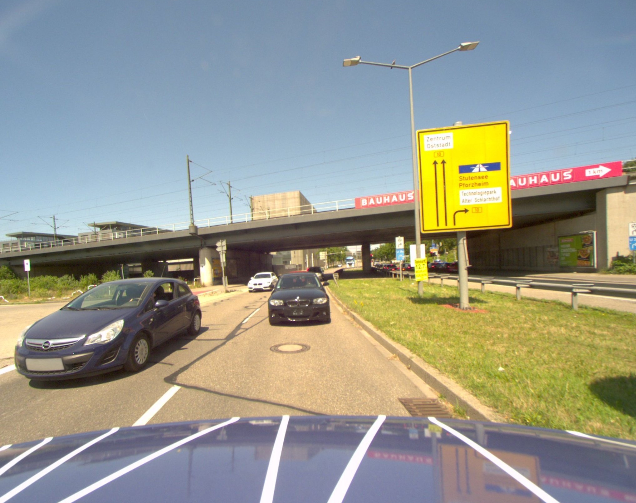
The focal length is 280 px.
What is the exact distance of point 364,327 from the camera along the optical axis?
23.0ft

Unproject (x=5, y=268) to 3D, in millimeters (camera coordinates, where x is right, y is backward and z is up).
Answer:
(-53927, -42807, -2701)

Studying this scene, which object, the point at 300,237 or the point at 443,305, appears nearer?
the point at 443,305

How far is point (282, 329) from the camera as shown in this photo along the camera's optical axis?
7.62 meters

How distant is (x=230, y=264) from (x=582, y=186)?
35290 millimetres

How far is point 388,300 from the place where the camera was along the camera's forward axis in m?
11.5

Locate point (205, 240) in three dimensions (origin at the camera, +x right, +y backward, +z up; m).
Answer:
(-14.17, -34.07, 1.33)

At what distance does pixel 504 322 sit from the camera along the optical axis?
7.45 meters

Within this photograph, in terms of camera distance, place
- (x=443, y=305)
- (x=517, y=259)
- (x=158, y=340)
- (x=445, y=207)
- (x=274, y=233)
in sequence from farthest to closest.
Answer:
(x=517, y=259), (x=274, y=233), (x=443, y=305), (x=445, y=207), (x=158, y=340)

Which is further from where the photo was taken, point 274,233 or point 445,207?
point 274,233

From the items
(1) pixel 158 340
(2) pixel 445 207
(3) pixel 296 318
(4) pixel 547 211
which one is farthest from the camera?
(4) pixel 547 211

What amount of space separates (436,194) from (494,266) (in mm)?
36675

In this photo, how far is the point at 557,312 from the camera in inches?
335

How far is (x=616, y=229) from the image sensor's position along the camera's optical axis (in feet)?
74.1

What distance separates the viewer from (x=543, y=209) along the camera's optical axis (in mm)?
25516

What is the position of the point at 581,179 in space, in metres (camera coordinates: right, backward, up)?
(18.59, -23.20, 4.97)

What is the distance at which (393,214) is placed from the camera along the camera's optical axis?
2846 centimetres

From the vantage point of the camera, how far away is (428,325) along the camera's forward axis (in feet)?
22.8

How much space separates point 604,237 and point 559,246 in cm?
461

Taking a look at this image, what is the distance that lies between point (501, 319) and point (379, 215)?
21.6 meters

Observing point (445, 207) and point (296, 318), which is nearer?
point (296, 318)

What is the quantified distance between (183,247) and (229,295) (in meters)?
19.6

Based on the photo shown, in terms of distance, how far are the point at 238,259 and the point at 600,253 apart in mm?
37182
